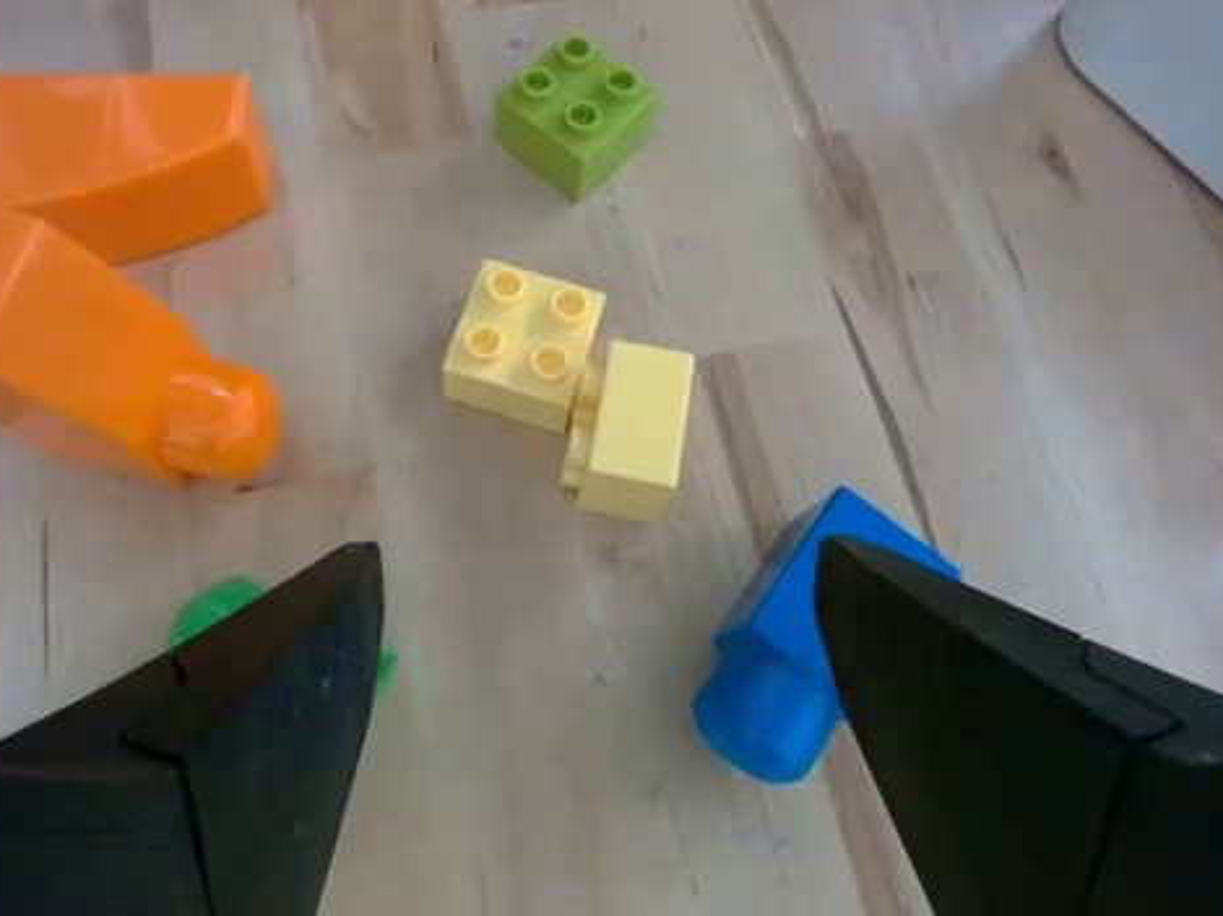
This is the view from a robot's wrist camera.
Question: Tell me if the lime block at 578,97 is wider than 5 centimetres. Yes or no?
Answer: no

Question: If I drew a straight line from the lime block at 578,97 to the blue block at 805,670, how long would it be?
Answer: about 15.6 centimetres

